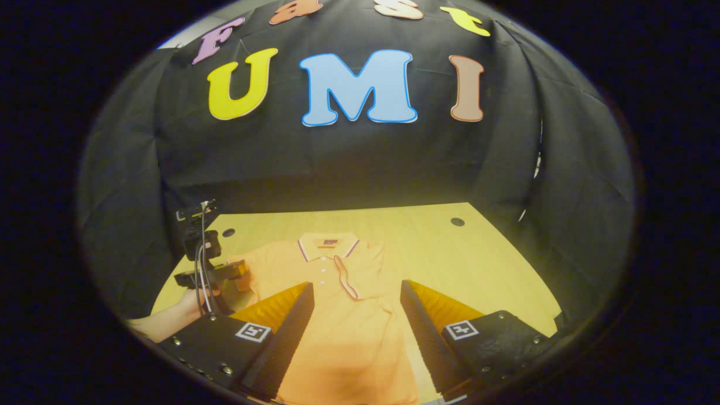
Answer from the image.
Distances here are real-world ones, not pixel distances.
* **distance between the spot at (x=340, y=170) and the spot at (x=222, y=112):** 0.518 m
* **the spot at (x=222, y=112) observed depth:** 0.449 m
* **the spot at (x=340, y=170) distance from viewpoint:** 0.616 m
